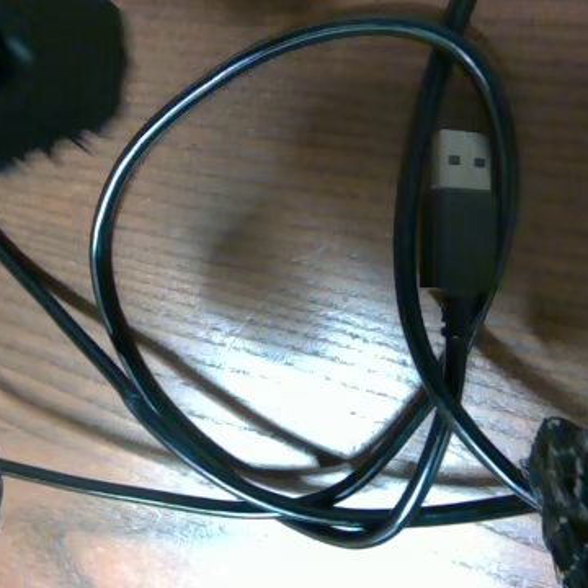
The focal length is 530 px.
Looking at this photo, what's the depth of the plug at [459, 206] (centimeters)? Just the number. 11.0
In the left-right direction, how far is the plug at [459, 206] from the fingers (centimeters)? 4.3 to the right
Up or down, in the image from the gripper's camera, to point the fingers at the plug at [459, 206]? up
